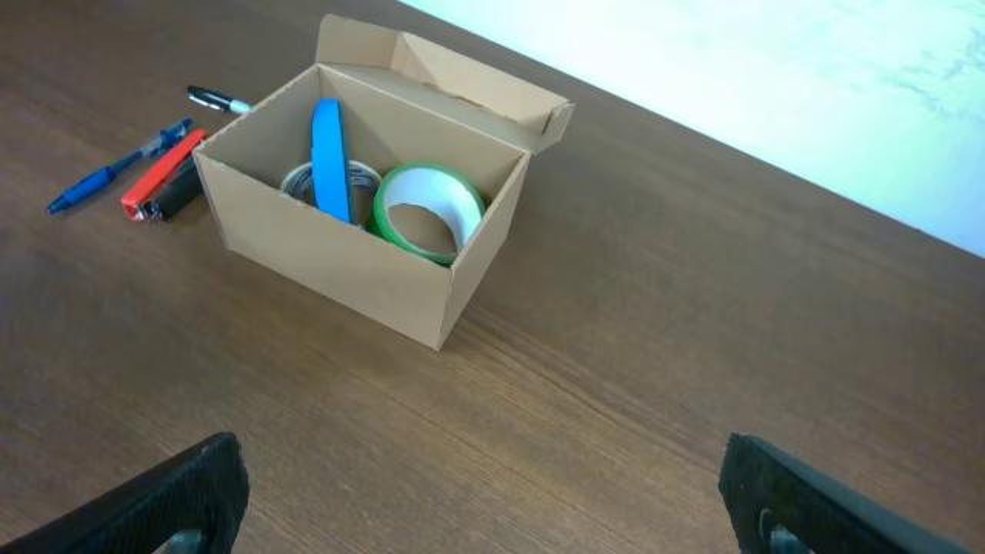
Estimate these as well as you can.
The green tape roll at pixel 425,185 sideways from the fingers: how far (centimetres)? 5.4 to the left
The box at pixel 436,108 sideways from the fingers: how far (centimetres)? 4.5 to the left
camera to the green tape roll at pixel 425,185 distance pls
Give it in centimetres. Number only. 41.2
How far forward of the tool tip is the box at pixel 436,108, along the tool axis (centimetres)? Number only. 35.6
